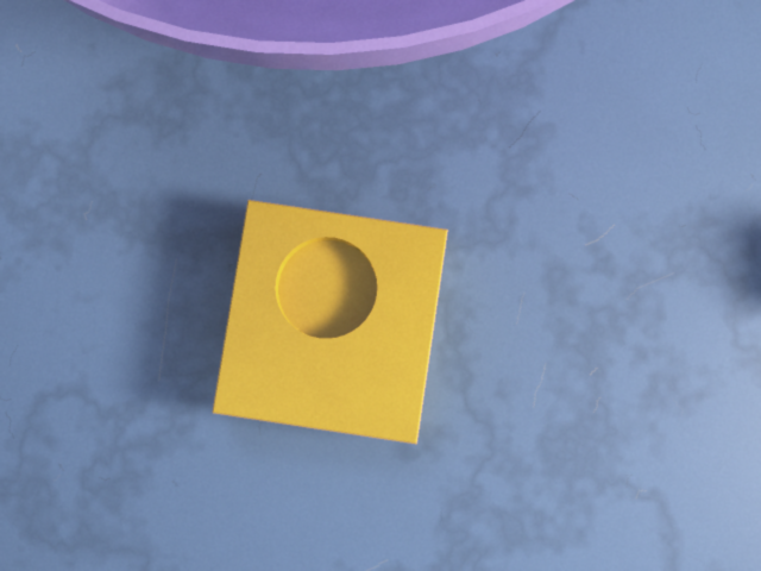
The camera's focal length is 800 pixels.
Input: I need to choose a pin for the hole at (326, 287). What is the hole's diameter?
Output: 0.03 m.
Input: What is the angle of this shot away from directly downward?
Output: 5 deg.
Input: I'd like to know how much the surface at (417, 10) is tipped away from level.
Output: 53 deg.
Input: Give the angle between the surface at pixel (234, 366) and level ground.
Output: 0 deg.
